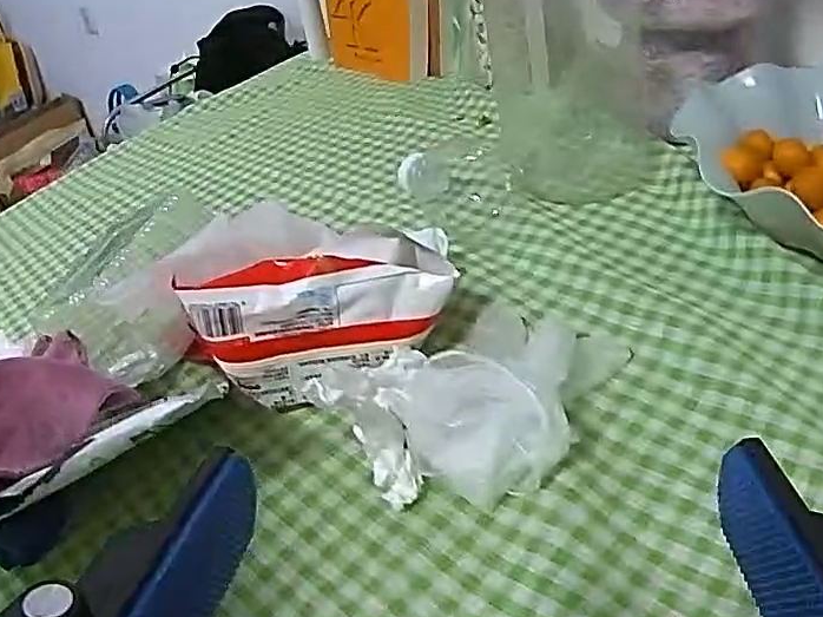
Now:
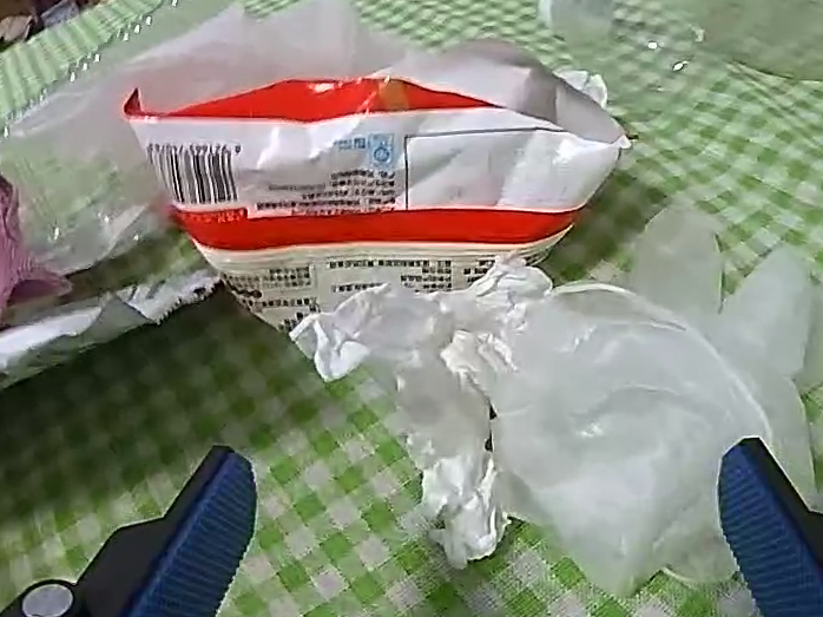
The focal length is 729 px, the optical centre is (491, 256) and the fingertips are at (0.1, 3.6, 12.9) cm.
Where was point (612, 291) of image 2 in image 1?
[460, 355]
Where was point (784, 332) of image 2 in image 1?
[553, 360]
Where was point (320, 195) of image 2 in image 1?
[290, 324]
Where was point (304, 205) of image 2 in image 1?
[282, 331]
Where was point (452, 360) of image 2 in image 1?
[378, 401]
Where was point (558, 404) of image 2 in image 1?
[437, 412]
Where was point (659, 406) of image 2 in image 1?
[487, 403]
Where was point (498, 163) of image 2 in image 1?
[388, 295]
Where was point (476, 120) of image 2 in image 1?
[373, 273]
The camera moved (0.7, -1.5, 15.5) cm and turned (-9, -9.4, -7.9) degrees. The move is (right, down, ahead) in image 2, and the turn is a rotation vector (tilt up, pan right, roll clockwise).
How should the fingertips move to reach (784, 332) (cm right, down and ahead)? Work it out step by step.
Same point in image 1: (553, 360)
Lens distortion: too large to triangulate
Depth ≈ 16.7 cm
Right of the camera ≈ 7.2 cm
Down from the camera ≈ 1.8 cm
From the fingertips = (right, down, depth) − fingertips = (7.2, 1.8, 16.7) − (0.1, 3.6, 12.9) = (7.1, -1.8, 3.8) cm
Would closing now pinch that exact spot? no
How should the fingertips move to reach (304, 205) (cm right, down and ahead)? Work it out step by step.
Same point in image 1: (282, 331)
Lens distortion: too large to triangulate
Depth ≈ 19.5 cm
Right of the camera = (x − centre x) × depth / focal length = (304 − 491) × 19.5 / 729 = -5.0 cm
Down from the camera = (y − centre y) × depth / focal length = (205 − 256) × 19.5 / 729 = -1.4 cm
From the fingertips = (right, down, depth) − fingertips = (-5.0, -1.4, 19.5) − (0.1, 3.6, 12.9) = (-5.1, -5.0, 6.6) cm
Would closing now pinch that exact spot? no
